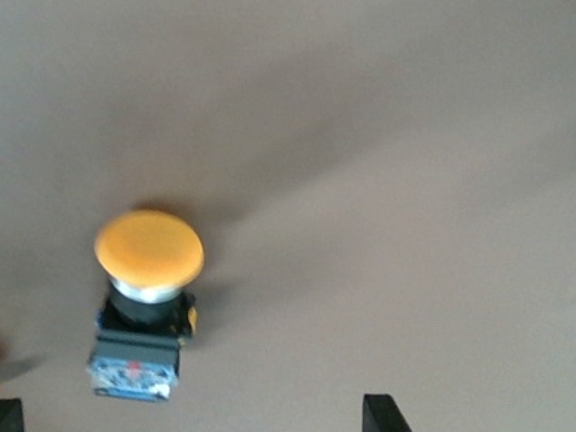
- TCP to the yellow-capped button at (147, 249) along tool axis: 5 cm.
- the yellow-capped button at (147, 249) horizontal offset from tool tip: Left 2 cm.
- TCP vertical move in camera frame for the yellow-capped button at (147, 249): Up.
